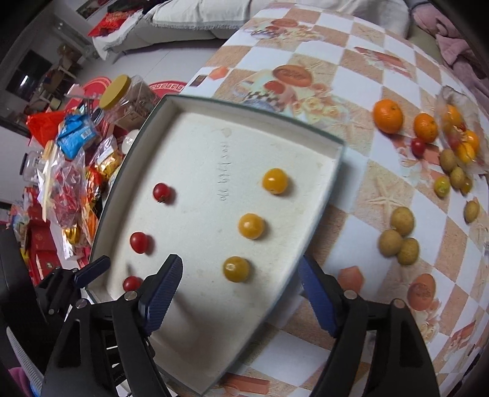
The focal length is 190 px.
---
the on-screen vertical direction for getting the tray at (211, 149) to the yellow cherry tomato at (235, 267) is down
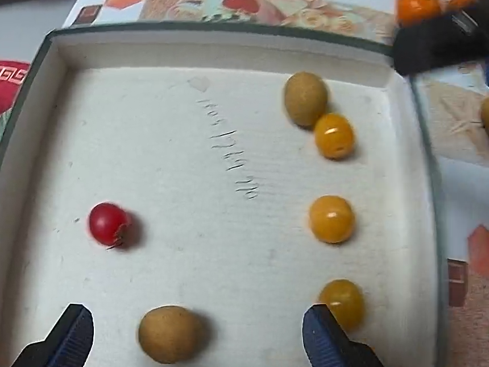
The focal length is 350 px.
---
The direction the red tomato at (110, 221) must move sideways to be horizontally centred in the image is right.
